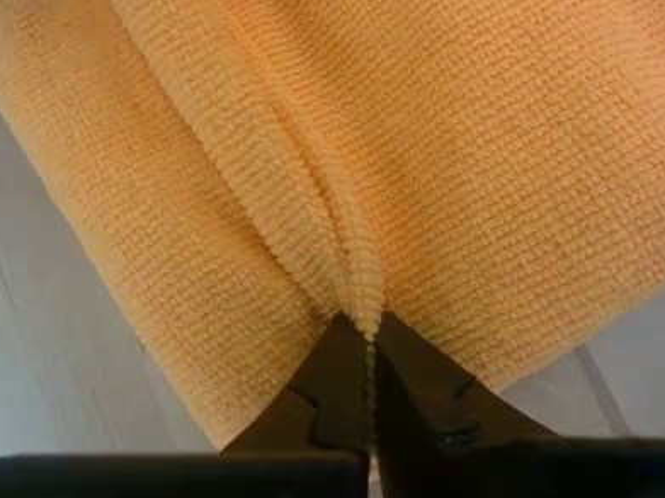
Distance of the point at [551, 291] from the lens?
0.108 meters
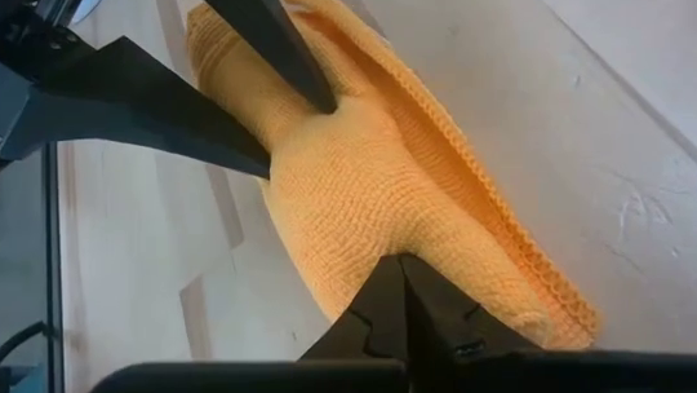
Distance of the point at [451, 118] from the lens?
0.113 meters
